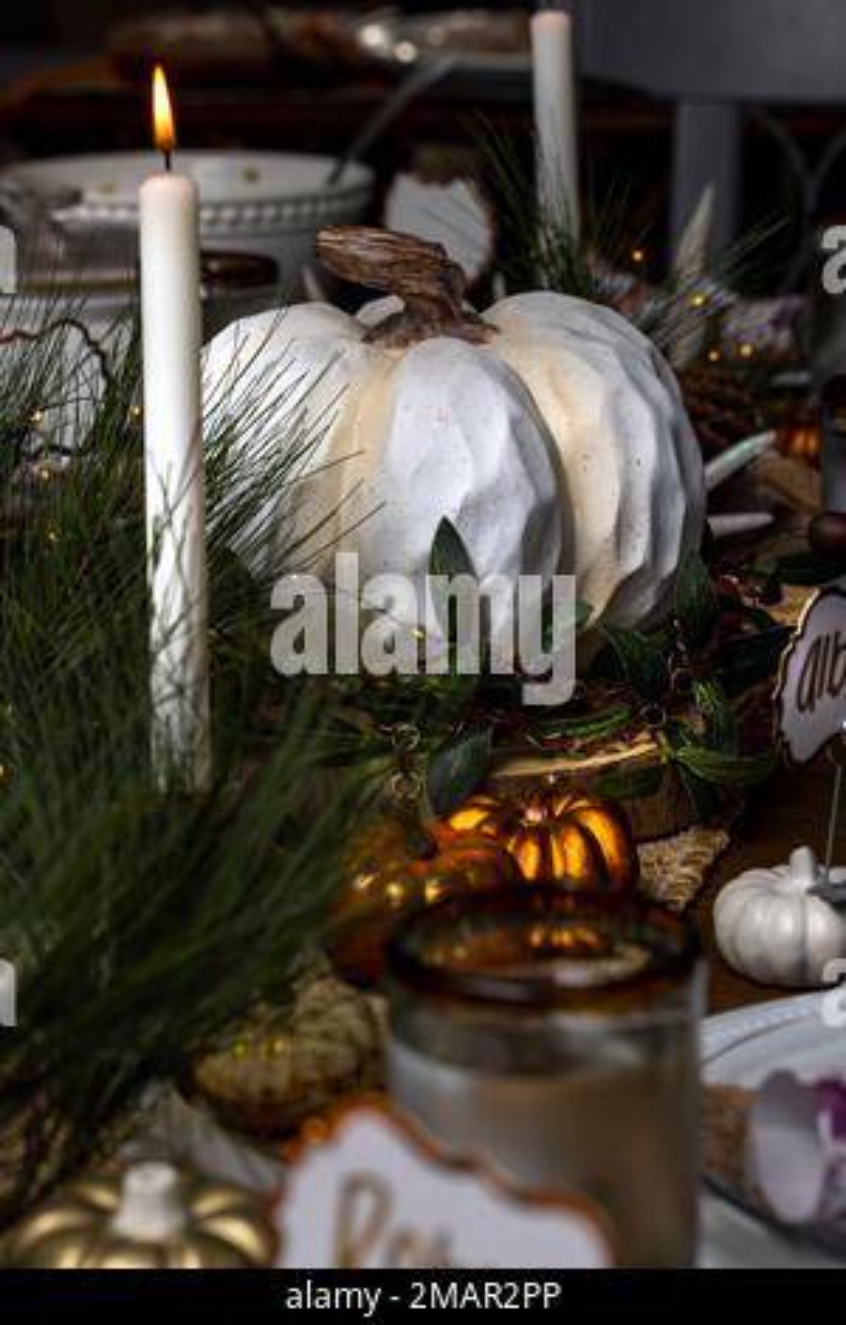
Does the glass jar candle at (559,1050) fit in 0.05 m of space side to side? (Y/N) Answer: N
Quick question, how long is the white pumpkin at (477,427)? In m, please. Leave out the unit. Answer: 0.20
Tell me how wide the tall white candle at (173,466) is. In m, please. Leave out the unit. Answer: 0.02
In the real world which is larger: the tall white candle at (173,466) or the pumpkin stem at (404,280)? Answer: tall white candle
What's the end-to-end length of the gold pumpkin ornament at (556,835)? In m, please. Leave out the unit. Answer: 0.07
